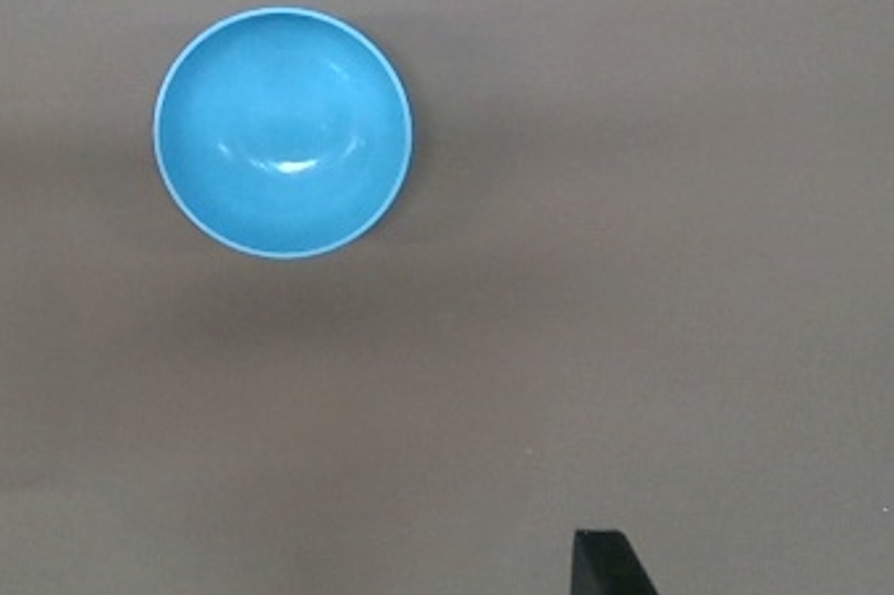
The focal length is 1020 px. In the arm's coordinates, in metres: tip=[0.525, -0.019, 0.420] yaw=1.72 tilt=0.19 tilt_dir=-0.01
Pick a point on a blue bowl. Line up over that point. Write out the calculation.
Blue bowl: pixel (284, 132)
Going straight down, the gripper lands at: (343, 77)
Gap right in the image ≈ -0.034 m
Gap up in the image ≈ -0.031 m
Image right, in the arm's axes = (cos(yaw), sin(yaw)) = (cos(1.72), sin(1.72)) = (-0.149, 0.989)
Image up, in the arm's axes = (-sin(yaw), cos(yaw)) = (-0.989, -0.149)
Move = gap right × image right + gap up × image up = -0.034 × (-0.149, 0.989) + (-0.031) × (-0.989, -0.149) = (0.036, -0.029) m
New position = tip + move = (0.525, -0.019) + (0.036, -0.029) = (0.561, -0.048) m
Length of the move = √(0.036² + (-0.029)²) = 0.046 m
Lined up already (within 0.02 m)? 0.046 ≥ 0.02, so no
